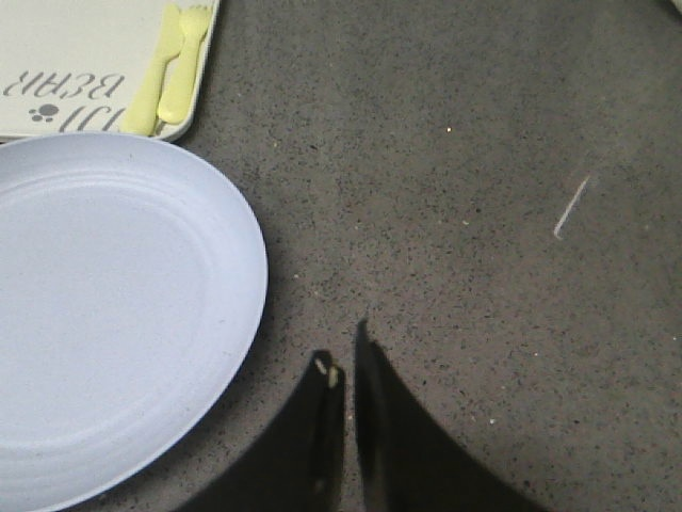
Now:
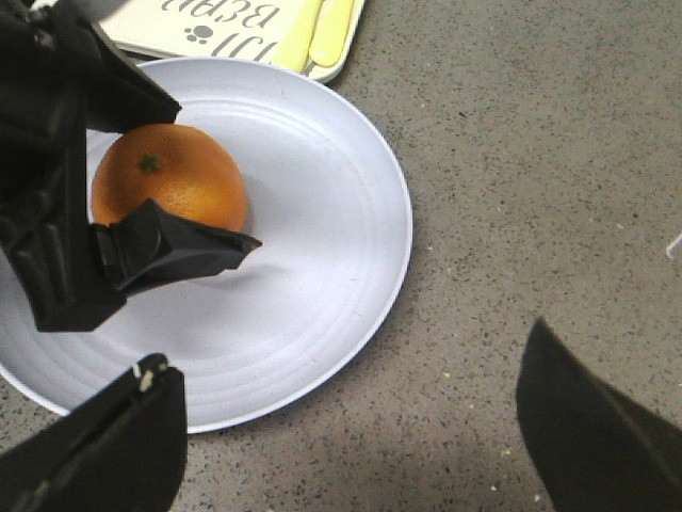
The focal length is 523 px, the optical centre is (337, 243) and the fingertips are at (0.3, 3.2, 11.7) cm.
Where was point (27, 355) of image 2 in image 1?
out of view
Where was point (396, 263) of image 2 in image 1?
[257, 297]
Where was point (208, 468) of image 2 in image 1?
out of view
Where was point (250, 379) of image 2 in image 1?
[126, 442]
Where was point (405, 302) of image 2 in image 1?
[278, 332]
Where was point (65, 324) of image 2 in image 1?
out of view
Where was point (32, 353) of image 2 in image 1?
out of view
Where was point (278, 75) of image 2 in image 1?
[122, 140]
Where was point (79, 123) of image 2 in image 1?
out of view
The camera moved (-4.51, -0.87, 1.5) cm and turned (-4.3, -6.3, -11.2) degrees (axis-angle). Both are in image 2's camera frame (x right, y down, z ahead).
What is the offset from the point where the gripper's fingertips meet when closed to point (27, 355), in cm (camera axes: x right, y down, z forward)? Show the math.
Match in image 1: out of view, so can't triangulate
Estimated depth: about 24.8 cm
Right of the camera: about -14.5 cm
Down from the camera: about 5.2 cm
Offset = (right, down, depth) - fingertips = (-14.5, 5.2, 24.8) - (0.3, 3.2, 11.7) = (-14.8, 2.0, 13.1) cm
Between the fingers? no
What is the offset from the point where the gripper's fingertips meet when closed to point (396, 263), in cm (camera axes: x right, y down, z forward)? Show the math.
Match in image 1: (257, 297)
Lens distortion: small
With the camera's turn undone = (257, 297) rotated by (4.3, 6.3, 11.2) degrees = (310, 247)
Parallax in x = 310 - 396 = -86 px
Pixels from centre = 310 - 337 = -27 px
Depth = (focal length * move right - pixels from centre * move ahead) / parallax = (523 * (-4.51) - (-27) * 1.5) / (-86) = (-2358.73 - (-40.5)) / (-86) = -2318.23 / (-86) = 27.0 cm
Right of the camera = (x - centre x) * depth / focal length = (396 - 337) * 27.0 / 523 = 3.0 cm
Down from the camera = (y - centre y) * depth / focal length = (263 - 243) * 27.0 / 523 = 1.0 cm
Offset = (right, down, depth) - fingertips = (3.0, 1.0, 27.0) - (0.3, 3.2, 11.7) = (2.7, -2.2, 15.3) cm
Between the fingers? no
